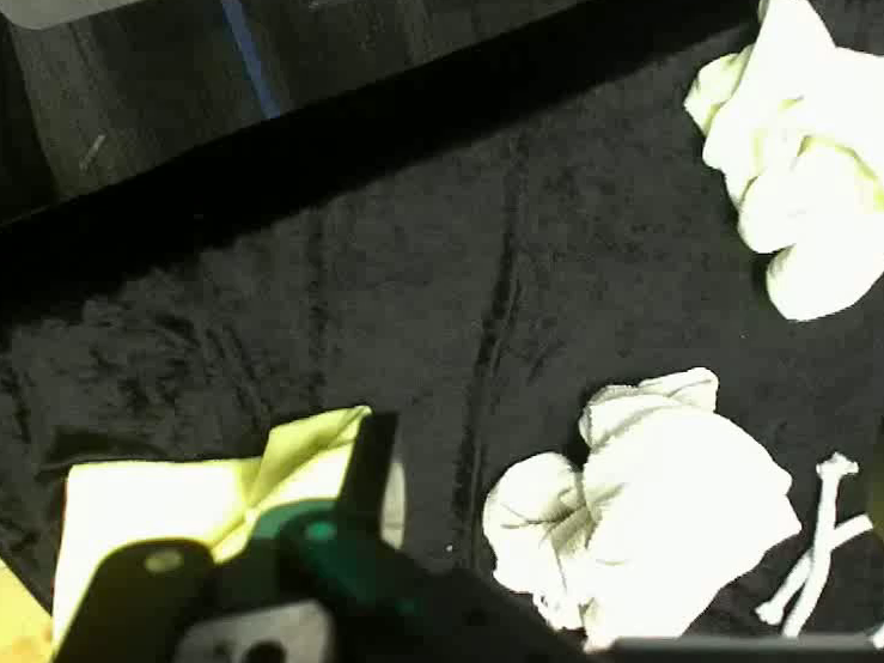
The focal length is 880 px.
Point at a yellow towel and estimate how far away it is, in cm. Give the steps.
Pixel: (139, 500)
Endpoints: (59, 557), (367, 407)
Span in the image = √((367 - 59)² + (557 - 407)²) = 343 px
Physical span ≈ 21.6 cm
Depth = focal length × physical span / span in the image = 880 × 21.6 / 343 = 55.4 cm
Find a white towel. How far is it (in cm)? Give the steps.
Pixel: (622, 539)
Endpoints: (588, 457), (712, 599)
Span in the image = √((712 - 588)² + (599 - 457)²) = 189 px
Physical span ≈ 12.7 cm
Depth = focal length × physical span / span in the image = 880 × 12.7 / 189 = 59.1 cm
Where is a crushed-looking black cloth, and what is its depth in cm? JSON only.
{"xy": [511, 267], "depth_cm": 59.0}
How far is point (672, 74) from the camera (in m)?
0.571
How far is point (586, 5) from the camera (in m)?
0.638
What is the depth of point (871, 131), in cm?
54.7
